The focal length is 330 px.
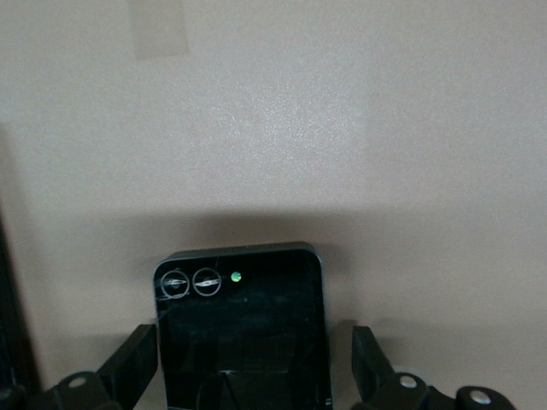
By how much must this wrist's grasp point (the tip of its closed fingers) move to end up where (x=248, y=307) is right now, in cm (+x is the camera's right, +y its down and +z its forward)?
(-0.1, -2.1, -2.8)

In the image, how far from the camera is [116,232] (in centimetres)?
14.8

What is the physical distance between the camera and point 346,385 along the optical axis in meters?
0.15

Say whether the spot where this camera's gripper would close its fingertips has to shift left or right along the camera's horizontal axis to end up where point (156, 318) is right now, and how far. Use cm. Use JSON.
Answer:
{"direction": "left", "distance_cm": 3.9}

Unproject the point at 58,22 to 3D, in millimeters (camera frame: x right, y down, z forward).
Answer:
(-94, -80, 142)

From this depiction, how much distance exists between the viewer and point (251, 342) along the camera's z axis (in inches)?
5.39

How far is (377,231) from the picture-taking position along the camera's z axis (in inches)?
5.88

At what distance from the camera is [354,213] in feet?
0.49

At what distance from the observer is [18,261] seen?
0.15 m

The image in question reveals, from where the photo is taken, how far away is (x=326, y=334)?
0.14m

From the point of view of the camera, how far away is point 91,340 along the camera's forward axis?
0.15 m

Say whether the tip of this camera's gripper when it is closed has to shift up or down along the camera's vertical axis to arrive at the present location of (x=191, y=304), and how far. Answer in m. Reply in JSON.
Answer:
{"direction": "up", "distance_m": 0.023}

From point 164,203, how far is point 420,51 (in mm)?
131

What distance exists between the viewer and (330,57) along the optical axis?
5.66 inches

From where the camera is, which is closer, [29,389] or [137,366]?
[137,366]

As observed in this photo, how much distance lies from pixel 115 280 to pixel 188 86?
0.305ft

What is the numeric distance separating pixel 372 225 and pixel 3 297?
16.8cm

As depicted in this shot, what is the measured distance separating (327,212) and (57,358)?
142 millimetres

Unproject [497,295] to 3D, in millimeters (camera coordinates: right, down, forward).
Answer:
(102, 40, 152)

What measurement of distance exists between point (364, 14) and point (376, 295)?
125 millimetres

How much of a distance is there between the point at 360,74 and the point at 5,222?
0.17 metres

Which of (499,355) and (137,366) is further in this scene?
(499,355)

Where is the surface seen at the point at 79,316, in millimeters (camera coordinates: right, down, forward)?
(-90, 49, 151)

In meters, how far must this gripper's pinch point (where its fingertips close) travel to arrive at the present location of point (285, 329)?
0.03
